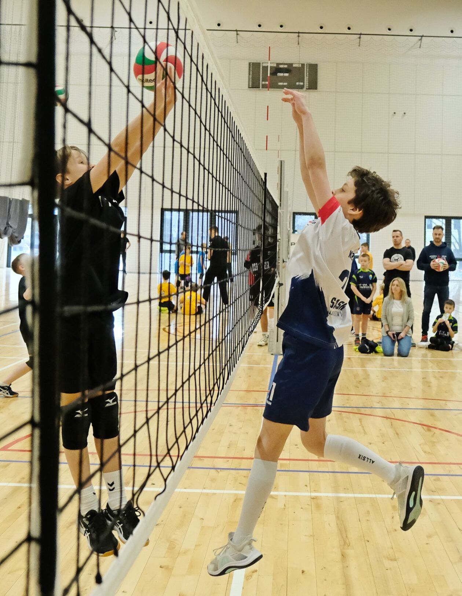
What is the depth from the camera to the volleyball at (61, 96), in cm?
99.5
